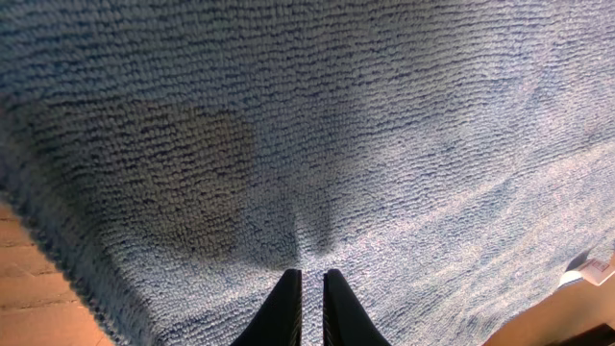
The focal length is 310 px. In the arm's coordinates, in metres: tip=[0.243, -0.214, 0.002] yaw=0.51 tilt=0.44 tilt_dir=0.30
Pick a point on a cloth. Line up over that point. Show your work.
Cloth: at (246, 138)
Spot straight below the gripper: (297, 269)
Error right in the picture ~ -0.012 m
Error up in the picture ~ 0.047 m
Picture right, in the arm's axes = (cos(yaw), sin(yaw)) = (cos(0.51), sin(0.51)) = (0.873, 0.488)
Picture up, in the arm's axes = (-sin(yaw), cos(yaw)) = (-0.488, 0.873)
Move = error right * picture right + error up * picture up = -0.012 * (0.873, 0.488) + 0.047 * (-0.488, 0.873) = (-0.033, 0.035) m
New position = tip + move = (0.243, -0.214) + (-0.033, 0.035) = (0.210, -0.179) m
Length of the move = sqrt((-0.033)**2 + 0.035**2) = 0.048 m
Lined up before the move (within 0.02 m)? 0.048 >= 0.02, so no
